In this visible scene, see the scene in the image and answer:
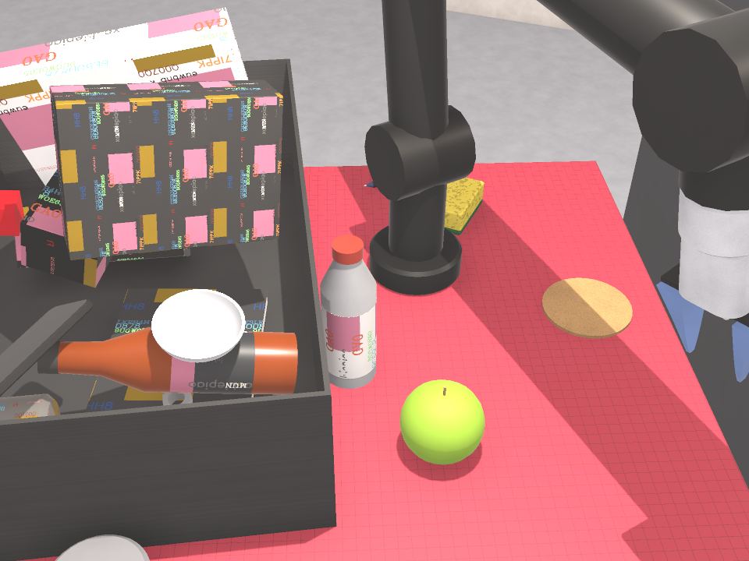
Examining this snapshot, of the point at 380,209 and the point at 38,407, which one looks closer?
the point at 38,407

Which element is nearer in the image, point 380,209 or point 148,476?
point 148,476

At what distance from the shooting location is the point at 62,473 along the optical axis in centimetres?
67.9

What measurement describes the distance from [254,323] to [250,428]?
28.0 centimetres

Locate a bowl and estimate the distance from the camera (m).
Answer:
(198, 325), 0.801 m

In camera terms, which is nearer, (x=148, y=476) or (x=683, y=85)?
(x=683, y=85)

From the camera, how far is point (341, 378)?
891 mm

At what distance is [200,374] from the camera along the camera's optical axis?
79.0 centimetres

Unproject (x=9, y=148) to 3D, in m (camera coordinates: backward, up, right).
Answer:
(-1.146, 0.176, -0.484)

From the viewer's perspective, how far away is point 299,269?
1.05 meters

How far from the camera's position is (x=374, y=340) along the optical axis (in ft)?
2.89

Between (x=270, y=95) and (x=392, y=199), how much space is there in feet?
0.64

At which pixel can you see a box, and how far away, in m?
[167,164], 0.805 m

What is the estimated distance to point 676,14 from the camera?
0.52 m

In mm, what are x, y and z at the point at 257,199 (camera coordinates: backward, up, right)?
(-858, 80, -116)

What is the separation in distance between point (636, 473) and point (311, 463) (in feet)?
1.05

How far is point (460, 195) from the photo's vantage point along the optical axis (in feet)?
3.68

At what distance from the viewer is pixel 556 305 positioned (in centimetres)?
99.7

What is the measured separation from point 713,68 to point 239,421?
0.41 m
